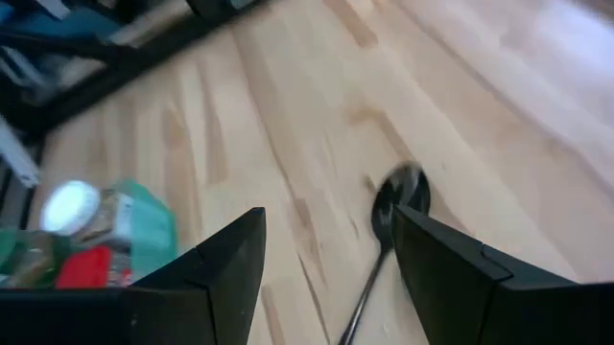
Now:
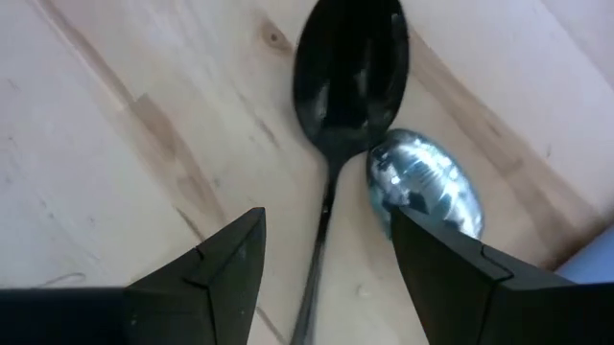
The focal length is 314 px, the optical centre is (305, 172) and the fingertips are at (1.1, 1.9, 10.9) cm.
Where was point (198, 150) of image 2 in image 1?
[317, 228]
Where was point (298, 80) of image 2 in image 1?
[375, 205]
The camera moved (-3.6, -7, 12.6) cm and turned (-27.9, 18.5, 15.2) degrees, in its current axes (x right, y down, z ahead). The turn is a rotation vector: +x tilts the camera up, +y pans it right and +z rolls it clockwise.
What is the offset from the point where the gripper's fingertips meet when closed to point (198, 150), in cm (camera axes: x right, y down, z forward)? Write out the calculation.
In image 1: (317, 228)
Lens distortion: small
Corrected for the turn = (317, 228) rotated by (27.9, -18.5, -15.2) degrees = (205, 80)
Parallax in y = 80 - 150 = -70 px
Pixels from centre = 80 - 172 = -92 px
Depth = (focal length * move down - pixels from centre * move ahead) / parallax = (314 * (-7) - (-92) * 12.6) / (-70) = (-2198 - (-1159.2)) / (-70) = -1038.8 / (-70) = 14.8 cm
Right of the camera = (x - centre x) * depth / focal length = (198 - 305) * 14.8 / 314 = -5.0 cm
Down from the camera = (y - centre y) * depth / focal length = (150 - 172) * 14.8 / 314 = -1.0 cm
Offset = (right, down, depth) - fingertips = (-5.0, -1.0, 14.8) - (1.1, 1.9, 10.9) = (-6.1, -2.9, 3.9) cm
Between the fingers? no
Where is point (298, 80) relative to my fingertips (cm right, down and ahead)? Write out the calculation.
In image 1: (375, 205)
Lens distortion: small
Corrected for the turn = (375, 205) rotated by (27.9, -18.5, -15.2) degrees = (258, 40)
Parallax in x = 258 - 298 = -40 px
Pixels from centre = 258 - 305 = -47 px
Depth = (focal length * move right - pixels from centre * move ahead) / parallax = (314 * (-3.6) - (-47) * 12.6) / (-40) = (-1130.4 - (-592.2)) / (-40) = -538.2 / (-40) = 13.5 cm
Right of the camera = (x - centre x) * depth / focal length = (298 - 305) * 13.5 / 314 = -0.3 cm
Down from the camera = (y - centre y) * depth / focal length = (80 - 172) * 13.5 / 314 = -4.0 cm
Offset = (right, down, depth) - fingertips = (-0.3, -4.0, 13.5) - (1.1, 1.9, 10.9) = (-1.4, -5.9, 2.6) cm
Between the fingers? no
